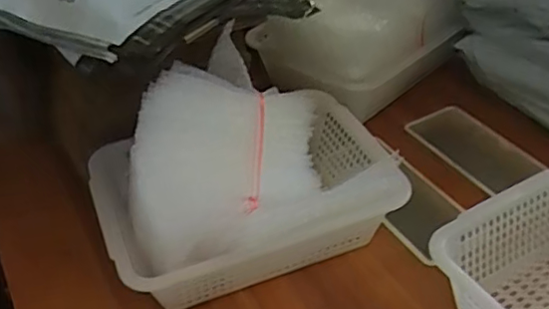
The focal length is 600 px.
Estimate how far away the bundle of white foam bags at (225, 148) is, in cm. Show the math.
Edge pixels: (132, 226), (313, 105)
Actual size ≈ 25.9 cm
Apparent size = √((313 - 132)² + (226 - 105)²) = 218 px
Distance = focal length · actual size / apparent size = 600 · 25.9 / 218 = 71.3 cm
